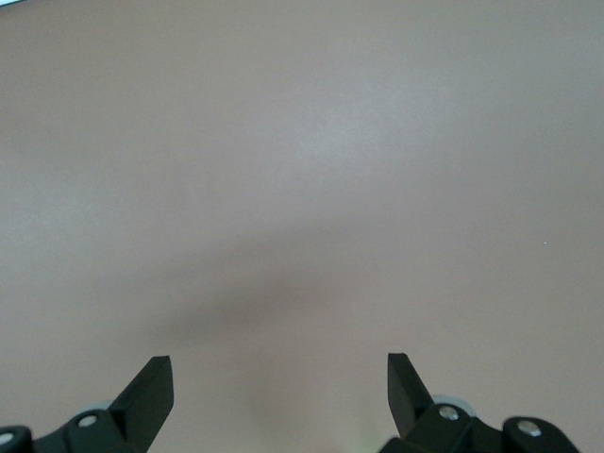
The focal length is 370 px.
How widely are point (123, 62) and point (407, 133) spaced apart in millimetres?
481

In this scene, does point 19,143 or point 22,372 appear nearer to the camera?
point 19,143

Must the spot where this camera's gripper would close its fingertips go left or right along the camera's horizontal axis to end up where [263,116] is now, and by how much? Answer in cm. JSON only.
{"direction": "left", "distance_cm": 5.6}

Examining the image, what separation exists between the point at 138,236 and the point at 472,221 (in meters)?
0.573

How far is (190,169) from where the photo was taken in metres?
0.615

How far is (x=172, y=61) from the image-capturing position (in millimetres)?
593

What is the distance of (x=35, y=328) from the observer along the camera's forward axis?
655mm

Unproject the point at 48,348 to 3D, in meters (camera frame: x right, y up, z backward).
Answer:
(-0.466, -0.220, -0.659)

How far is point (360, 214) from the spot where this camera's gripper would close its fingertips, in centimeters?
47.4

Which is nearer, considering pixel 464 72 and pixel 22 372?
pixel 464 72

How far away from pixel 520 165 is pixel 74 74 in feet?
2.477

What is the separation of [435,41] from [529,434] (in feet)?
2.029

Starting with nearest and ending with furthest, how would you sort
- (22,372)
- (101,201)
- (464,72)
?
(464,72), (101,201), (22,372)

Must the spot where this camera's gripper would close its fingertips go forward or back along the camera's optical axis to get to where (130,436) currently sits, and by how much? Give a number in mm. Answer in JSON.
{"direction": "back", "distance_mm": 41}

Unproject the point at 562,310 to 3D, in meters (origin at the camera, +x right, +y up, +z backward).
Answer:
(0.452, -0.143, -0.632)

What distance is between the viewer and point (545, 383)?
64.7 cm

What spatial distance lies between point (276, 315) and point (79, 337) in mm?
360

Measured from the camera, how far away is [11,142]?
0.620 meters

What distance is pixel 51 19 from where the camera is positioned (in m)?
0.588

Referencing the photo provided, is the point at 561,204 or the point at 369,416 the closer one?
the point at 561,204

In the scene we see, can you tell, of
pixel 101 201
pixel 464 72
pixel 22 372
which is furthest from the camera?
pixel 22 372

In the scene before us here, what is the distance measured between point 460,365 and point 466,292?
0.135m

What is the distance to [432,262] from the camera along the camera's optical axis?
62.6cm

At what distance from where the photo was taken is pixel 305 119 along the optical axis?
0.601 m

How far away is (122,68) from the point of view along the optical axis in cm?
59.6

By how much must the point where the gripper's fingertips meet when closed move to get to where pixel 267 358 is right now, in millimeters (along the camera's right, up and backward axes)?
(-55, -174, -490)

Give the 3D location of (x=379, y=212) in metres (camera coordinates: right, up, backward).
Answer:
(0.128, 0.026, -0.618)
